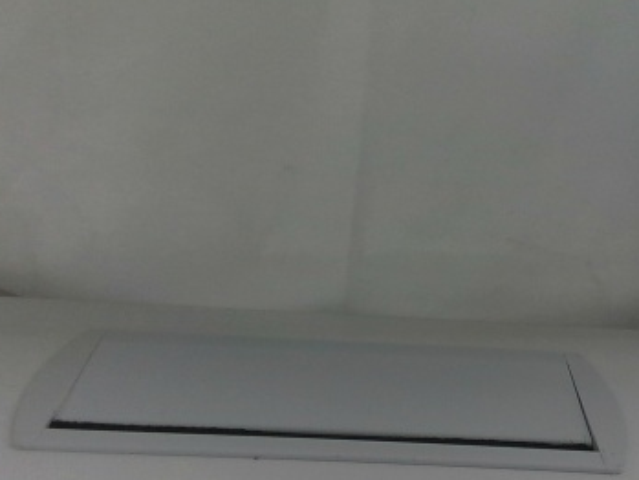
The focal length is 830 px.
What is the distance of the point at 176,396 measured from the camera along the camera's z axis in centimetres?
47.7

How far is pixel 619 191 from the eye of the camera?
0.52 meters

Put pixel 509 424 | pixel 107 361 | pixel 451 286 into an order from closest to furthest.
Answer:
pixel 509 424 → pixel 107 361 → pixel 451 286

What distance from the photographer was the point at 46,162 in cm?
55.1

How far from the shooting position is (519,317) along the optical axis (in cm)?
57.2

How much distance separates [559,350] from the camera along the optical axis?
1.738 ft

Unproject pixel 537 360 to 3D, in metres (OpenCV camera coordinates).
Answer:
(0.139, 0.077, 0.517)

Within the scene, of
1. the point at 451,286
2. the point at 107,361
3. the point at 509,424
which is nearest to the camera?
the point at 509,424

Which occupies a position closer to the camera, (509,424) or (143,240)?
(509,424)

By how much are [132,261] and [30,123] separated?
0.11 meters

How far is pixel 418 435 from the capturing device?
446 millimetres

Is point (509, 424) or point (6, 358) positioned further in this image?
point (6, 358)

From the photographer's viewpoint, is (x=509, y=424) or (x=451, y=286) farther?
(x=451, y=286)

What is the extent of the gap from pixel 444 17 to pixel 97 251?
0.904 feet

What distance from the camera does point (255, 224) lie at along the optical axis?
0.55 m

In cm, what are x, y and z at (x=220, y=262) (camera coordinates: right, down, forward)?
(-6.6, 1.6, 57.0)

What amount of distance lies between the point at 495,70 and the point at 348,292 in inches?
7.10

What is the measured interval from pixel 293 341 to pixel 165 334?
0.265 ft

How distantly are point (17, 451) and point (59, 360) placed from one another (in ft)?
0.29

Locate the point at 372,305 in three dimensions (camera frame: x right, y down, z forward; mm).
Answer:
(37, 45, 574)

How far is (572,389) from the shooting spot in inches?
19.14

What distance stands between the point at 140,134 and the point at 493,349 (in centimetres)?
26.1

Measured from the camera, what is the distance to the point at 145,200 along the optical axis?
55.5cm
